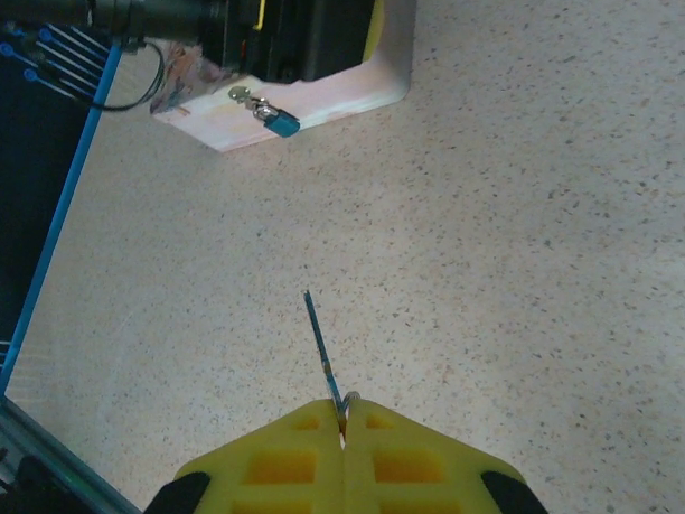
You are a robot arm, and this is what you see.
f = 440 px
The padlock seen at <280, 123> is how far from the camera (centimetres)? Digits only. 40.9
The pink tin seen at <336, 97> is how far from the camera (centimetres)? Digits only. 37.7
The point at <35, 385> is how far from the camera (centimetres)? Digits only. 60.0
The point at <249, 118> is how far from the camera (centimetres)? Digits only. 41.6
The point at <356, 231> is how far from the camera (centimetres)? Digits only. 35.5
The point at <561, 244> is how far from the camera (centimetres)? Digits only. 26.5
